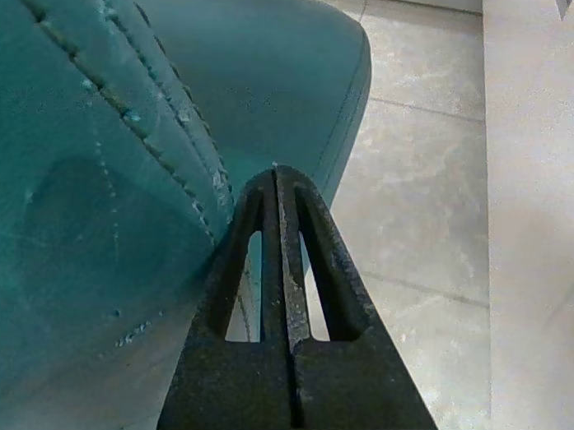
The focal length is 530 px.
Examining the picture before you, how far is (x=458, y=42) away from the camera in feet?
5.692

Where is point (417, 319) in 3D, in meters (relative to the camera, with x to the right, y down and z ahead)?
(0.226, 0.184, 0.968)

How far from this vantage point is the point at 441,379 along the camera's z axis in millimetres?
889

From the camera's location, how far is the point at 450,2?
6.202ft

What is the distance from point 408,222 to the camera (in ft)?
3.735

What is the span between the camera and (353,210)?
1.143 meters

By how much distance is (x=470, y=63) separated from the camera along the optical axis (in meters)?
1.642

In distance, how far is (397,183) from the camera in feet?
4.005

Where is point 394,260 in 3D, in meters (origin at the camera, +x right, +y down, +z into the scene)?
(0.206, 0.087, 1.061)

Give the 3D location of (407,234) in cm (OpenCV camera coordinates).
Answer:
(24.1, 3.9, 111.5)

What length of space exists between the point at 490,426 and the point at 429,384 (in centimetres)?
10.2

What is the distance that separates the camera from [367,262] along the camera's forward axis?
41.09 inches

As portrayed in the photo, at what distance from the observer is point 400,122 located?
139.6 centimetres
